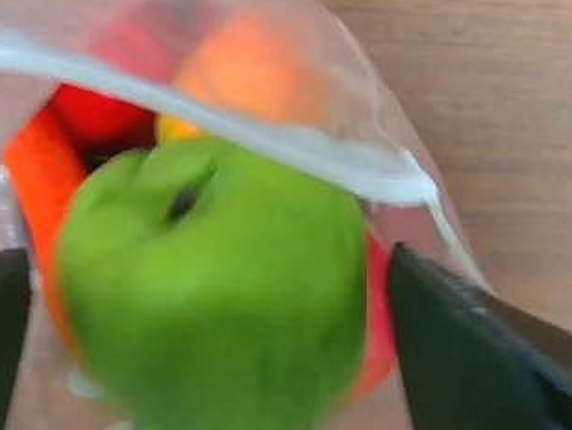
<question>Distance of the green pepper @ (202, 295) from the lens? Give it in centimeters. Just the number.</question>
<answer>13.1</answer>
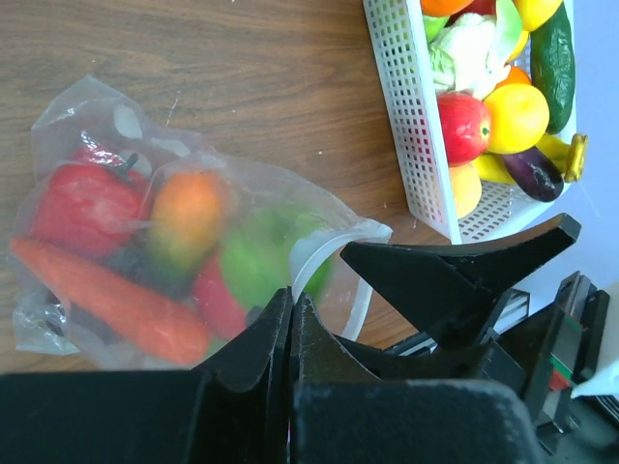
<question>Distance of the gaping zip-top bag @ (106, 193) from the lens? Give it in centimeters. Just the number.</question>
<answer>28.7</answer>
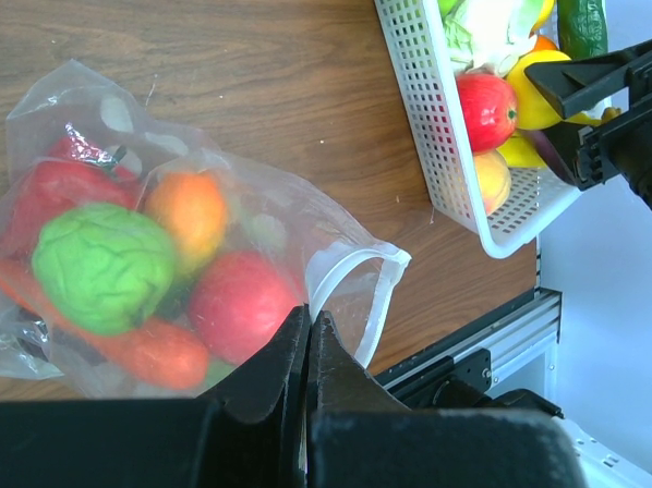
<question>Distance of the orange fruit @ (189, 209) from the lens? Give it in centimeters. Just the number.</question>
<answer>26.5</answer>
